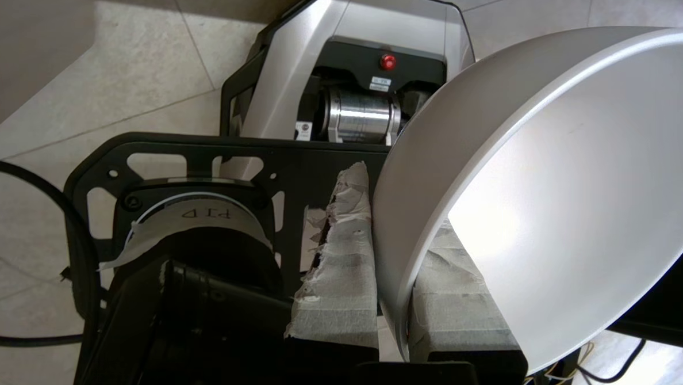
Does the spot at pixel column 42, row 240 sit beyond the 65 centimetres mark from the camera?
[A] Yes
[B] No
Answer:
A
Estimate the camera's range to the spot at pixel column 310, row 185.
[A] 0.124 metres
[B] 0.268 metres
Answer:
B
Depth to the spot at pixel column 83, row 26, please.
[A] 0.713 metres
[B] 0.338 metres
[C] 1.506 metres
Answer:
A
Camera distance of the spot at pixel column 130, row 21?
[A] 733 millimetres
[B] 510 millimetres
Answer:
A
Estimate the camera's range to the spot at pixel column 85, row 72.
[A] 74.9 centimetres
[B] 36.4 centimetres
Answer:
A
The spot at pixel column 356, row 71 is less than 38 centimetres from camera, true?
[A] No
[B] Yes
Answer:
A
